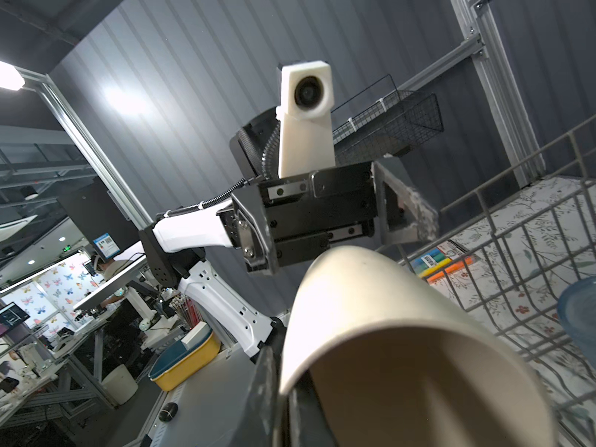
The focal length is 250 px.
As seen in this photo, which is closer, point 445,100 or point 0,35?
point 445,100

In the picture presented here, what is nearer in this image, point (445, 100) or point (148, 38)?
point (148, 38)

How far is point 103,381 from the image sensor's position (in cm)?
251.8

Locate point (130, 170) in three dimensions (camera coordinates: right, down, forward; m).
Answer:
(-0.493, -0.145, 0.702)

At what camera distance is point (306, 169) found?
0.215 m

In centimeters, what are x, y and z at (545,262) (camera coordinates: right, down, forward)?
(45.0, 6.6, 49.0)

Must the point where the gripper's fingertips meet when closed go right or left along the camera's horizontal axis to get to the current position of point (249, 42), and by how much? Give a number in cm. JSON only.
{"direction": "left", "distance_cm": 12.1}

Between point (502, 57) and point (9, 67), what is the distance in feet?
3.841

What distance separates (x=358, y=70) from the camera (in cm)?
66.9

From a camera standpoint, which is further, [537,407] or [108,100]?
[108,100]

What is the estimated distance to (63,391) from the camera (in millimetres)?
2320

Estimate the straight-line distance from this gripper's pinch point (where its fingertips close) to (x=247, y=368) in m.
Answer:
0.702

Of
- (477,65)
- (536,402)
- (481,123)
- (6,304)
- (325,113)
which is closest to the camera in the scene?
(536,402)

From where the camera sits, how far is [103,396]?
249.8 centimetres

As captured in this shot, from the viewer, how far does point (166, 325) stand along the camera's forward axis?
1.237 meters

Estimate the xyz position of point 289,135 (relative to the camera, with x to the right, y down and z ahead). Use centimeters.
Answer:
(-0.8, -6.5, 19.5)

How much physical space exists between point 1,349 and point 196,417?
3.028 metres

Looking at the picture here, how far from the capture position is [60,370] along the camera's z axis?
2.337m

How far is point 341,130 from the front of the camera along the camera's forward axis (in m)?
0.681

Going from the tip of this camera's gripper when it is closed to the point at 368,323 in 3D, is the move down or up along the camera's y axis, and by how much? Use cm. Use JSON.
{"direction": "up", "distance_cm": 2.4}

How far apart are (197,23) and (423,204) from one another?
0.741 meters

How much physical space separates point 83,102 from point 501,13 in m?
1.073

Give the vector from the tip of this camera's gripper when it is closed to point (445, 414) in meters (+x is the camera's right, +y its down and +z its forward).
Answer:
(0.063, 0.020, 0.006)

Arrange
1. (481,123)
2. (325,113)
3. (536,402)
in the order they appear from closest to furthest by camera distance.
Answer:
(536,402) → (325,113) → (481,123)

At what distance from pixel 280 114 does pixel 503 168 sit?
32.86 inches

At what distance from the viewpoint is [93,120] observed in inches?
25.97

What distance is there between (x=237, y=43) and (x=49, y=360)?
10.561 feet
